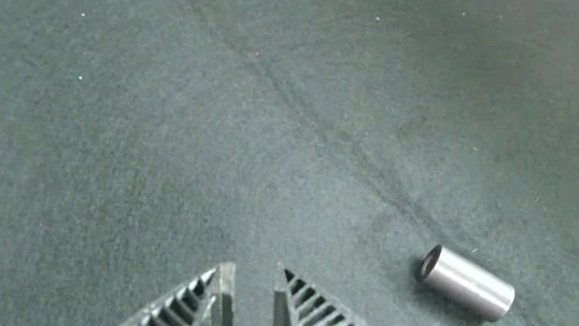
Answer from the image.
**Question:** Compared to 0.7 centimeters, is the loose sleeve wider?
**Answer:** Yes.

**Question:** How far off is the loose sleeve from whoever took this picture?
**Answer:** 19.6 centimeters.

